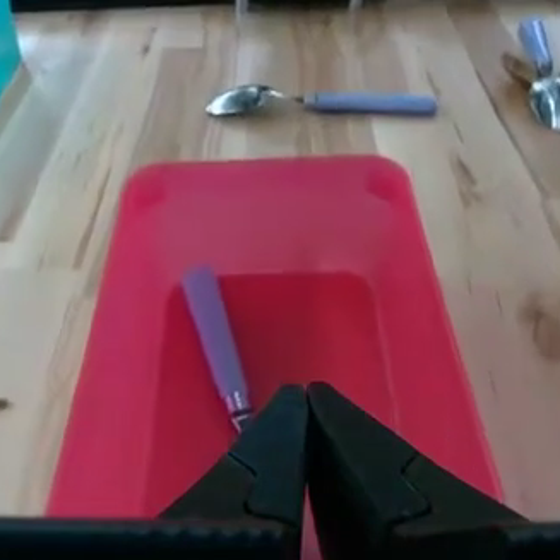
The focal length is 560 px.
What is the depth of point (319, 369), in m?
0.260
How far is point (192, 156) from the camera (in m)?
0.377
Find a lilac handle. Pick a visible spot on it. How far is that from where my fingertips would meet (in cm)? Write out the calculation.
Where the fingertips would meet: at (310, 411), depth ≈ 11.0 cm
Lilac handle: at (326, 101), depth ≈ 40.4 cm
Ahead = object depth - fingertip depth = 40.4 - 11.0 = 29.4 cm
Right of the fingertips ≈ 3.9 cm
Down from the fingertips ≈ -17.4 cm
Distance = sqrt(ahead^2 + right^2 + down^2) = sqrt(29.4^2 + 3.9^2 + (-17.4)^2) = 34.4 cm
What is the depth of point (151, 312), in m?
0.264
